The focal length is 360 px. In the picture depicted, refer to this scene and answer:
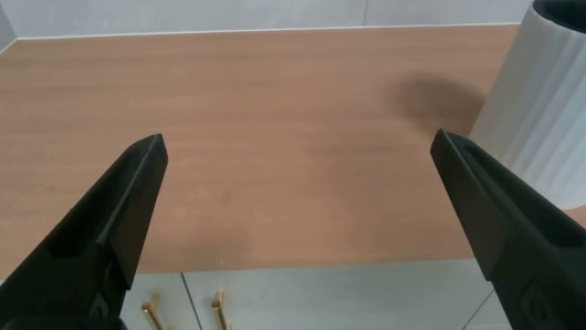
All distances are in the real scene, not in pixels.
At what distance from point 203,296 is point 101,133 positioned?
29.2cm

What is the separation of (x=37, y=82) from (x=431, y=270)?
27.81 inches

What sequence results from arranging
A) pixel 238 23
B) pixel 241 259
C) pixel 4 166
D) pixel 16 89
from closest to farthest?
1. pixel 241 259
2. pixel 4 166
3. pixel 16 89
4. pixel 238 23

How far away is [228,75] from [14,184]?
0.368 m

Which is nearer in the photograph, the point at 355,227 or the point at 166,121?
the point at 355,227

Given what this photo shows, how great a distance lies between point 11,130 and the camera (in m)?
0.516

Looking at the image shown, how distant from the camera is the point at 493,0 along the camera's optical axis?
806 millimetres

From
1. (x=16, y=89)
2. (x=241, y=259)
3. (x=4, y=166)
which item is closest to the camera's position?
(x=241, y=259)

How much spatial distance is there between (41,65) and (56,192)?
15.04 inches

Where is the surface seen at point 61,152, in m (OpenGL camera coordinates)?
(-0.325, 0.018, -0.482)

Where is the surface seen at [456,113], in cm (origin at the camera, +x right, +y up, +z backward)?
(25.7, 8.2, -57.6)

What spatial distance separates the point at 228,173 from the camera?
0.462 m

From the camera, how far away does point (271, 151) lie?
1.626 ft

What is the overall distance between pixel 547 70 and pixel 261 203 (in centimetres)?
32.1

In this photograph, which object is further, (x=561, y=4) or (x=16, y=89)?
(x=16, y=89)

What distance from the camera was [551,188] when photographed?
0.406 meters

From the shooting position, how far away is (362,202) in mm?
433

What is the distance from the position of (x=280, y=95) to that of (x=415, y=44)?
0.348 meters

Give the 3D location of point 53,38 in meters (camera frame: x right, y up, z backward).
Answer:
(-0.532, 0.282, -0.758)

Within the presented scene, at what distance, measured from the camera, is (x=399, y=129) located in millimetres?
540

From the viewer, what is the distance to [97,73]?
64.3cm

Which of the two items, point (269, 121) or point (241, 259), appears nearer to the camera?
point (241, 259)

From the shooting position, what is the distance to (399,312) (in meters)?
0.494
